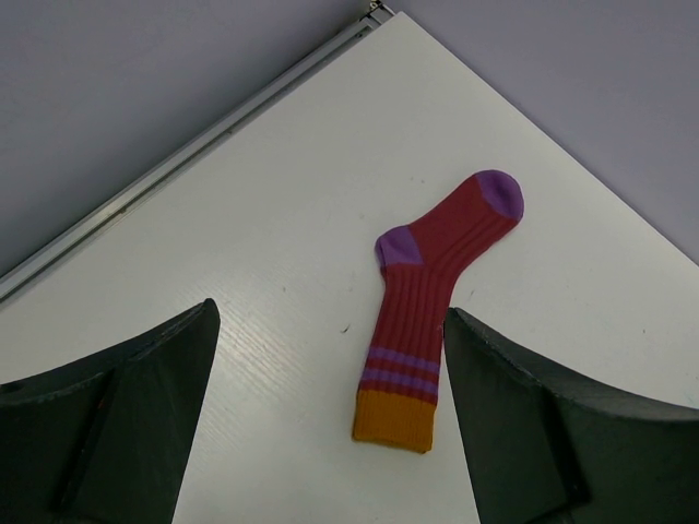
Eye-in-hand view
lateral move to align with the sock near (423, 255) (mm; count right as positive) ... 81
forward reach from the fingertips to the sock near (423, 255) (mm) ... 210
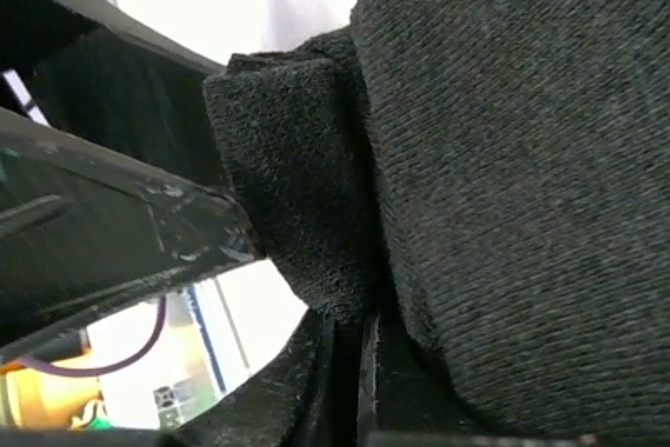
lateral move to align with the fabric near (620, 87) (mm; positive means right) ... 33
